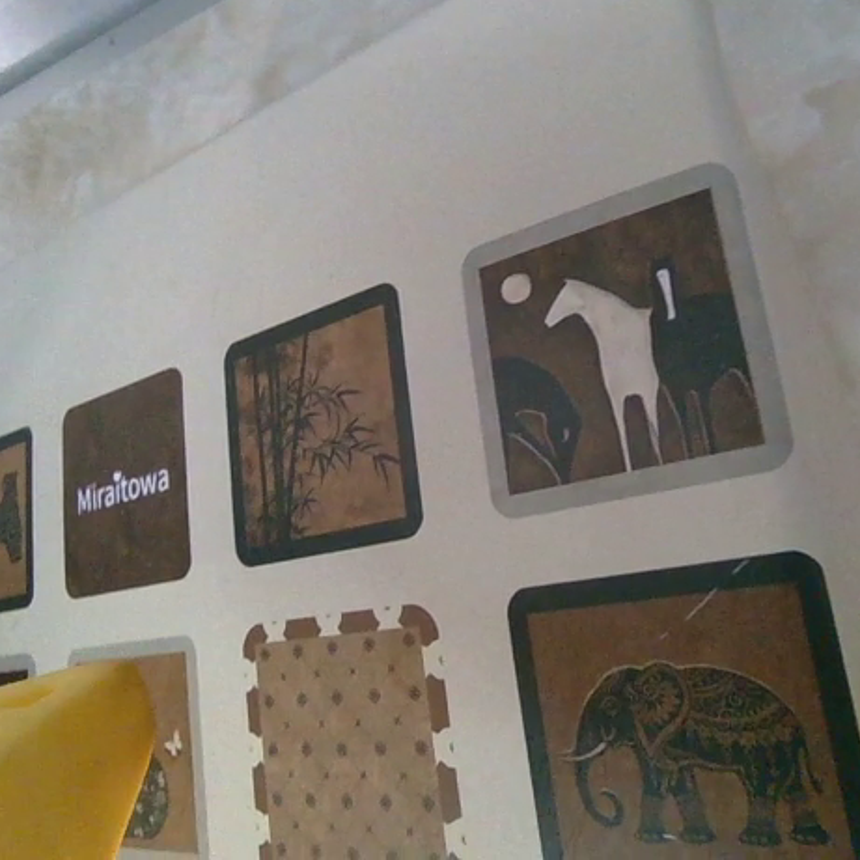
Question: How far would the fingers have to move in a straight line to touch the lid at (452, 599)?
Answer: 1.5 cm

